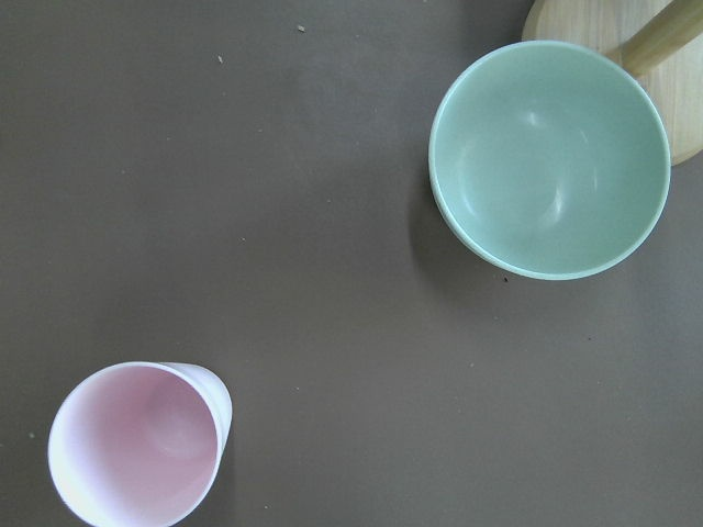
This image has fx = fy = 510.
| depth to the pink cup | 29.6 centimetres. |
